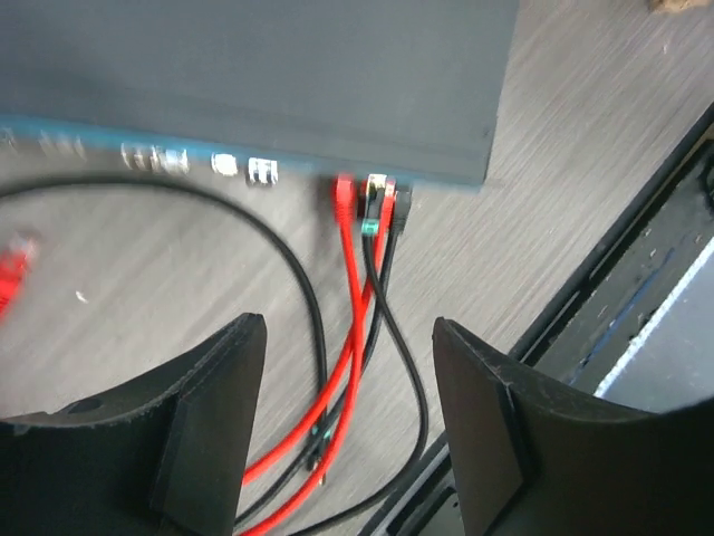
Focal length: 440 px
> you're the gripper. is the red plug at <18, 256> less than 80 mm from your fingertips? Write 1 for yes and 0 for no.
0
